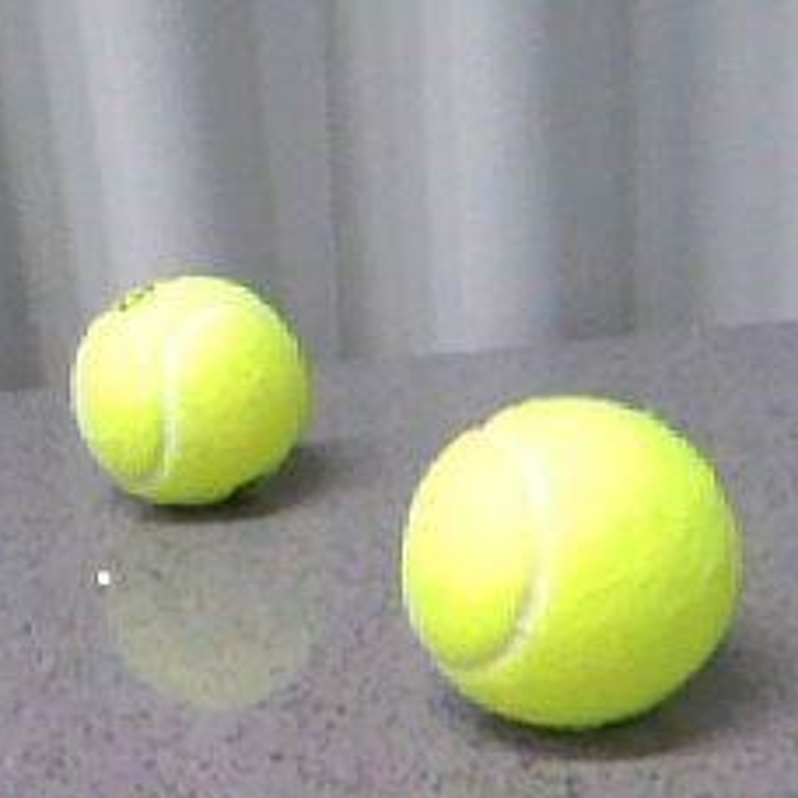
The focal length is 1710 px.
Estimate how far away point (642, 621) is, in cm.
32.5
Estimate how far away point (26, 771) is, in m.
0.36
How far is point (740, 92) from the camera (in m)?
0.63
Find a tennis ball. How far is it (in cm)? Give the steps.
Pixel: (572, 530)
Edges: (404, 561), (740, 561)
Size in the image = 740 - 404 = 336 px
Physical size ≈ 6.6 cm
Distance from the camera = focal length * physical size / size in the image = 1710 * 6.6 / 336 = 33.6 cm
